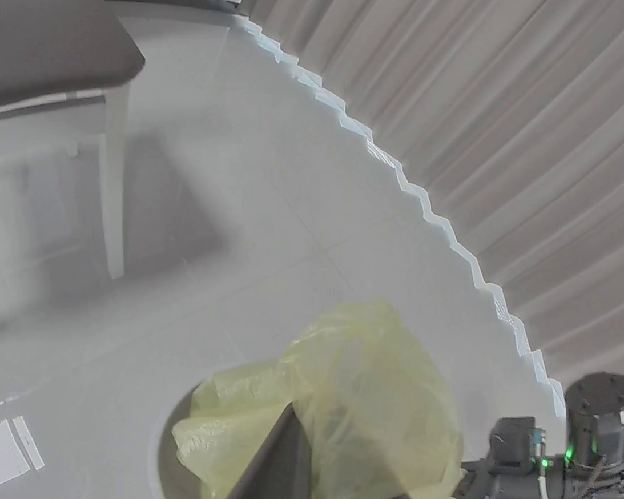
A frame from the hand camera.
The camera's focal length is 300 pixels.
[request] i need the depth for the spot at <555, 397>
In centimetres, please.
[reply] About 108.5 centimetres
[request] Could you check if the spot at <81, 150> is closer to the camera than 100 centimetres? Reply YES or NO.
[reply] YES
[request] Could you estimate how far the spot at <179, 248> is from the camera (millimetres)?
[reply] About 628 millimetres
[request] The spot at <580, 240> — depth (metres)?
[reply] About 0.889 metres
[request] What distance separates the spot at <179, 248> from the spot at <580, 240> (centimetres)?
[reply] About 135.0 centimetres
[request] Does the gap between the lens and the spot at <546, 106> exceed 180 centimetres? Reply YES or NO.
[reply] NO
